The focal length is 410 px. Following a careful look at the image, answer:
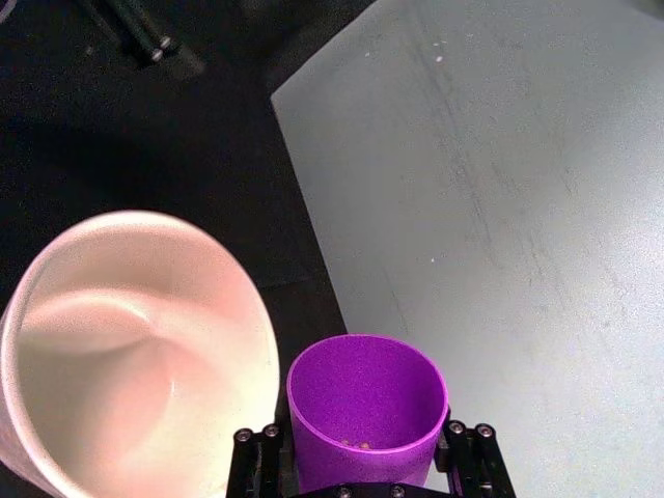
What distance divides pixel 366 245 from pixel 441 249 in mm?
142

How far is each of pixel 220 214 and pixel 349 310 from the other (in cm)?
48.0

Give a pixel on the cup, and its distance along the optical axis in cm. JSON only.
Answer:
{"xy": [366, 399], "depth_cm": 16.3}

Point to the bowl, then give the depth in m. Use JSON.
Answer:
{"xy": [62, 259], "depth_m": 0.170}

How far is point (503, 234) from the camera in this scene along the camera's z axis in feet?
2.16

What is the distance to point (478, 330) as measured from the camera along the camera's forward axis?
0.68 meters

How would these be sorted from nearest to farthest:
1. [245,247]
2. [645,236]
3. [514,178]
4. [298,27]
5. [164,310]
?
[164,310] < [245,247] < [645,236] < [514,178] < [298,27]

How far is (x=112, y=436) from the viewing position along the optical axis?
0.21 meters

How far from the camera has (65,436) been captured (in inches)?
7.56

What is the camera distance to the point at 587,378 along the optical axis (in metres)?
0.60

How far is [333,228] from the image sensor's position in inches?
32.07

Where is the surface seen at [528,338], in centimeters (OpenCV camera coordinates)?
(31.1, 14.1, 64.1)

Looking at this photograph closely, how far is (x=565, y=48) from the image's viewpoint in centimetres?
61.8

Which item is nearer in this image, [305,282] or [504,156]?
[305,282]

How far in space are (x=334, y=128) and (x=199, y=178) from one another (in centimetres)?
50.5

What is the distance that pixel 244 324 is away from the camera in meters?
0.24

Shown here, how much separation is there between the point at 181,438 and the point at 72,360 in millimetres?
70

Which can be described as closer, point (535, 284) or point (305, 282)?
point (305, 282)

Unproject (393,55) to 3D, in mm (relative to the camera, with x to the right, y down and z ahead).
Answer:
(115, -359, 751)
